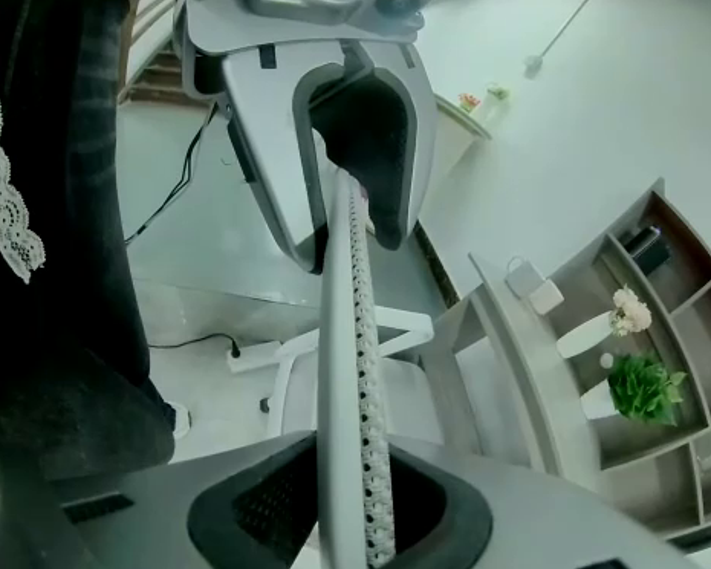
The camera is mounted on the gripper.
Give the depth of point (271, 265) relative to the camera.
82.2 centimetres

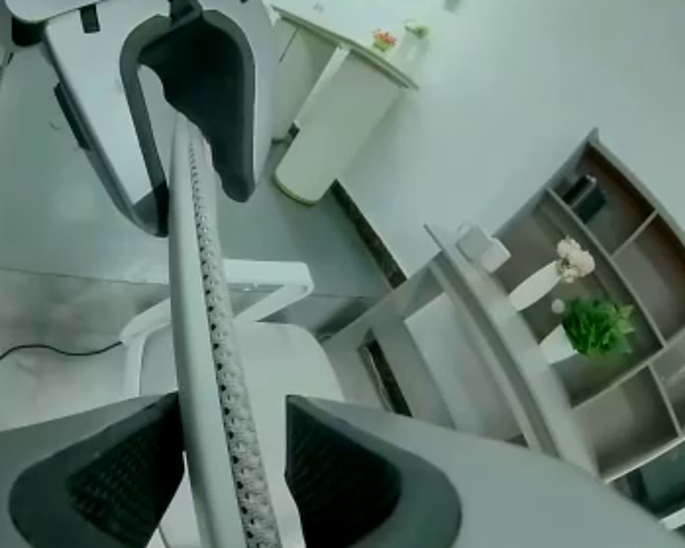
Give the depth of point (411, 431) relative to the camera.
7.6 centimetres

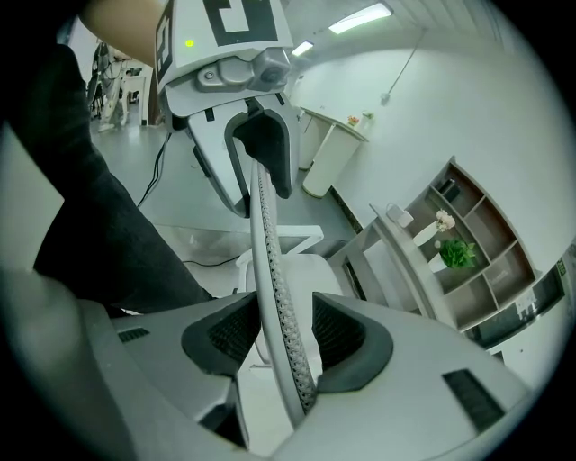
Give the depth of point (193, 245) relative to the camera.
73.8 centimetres

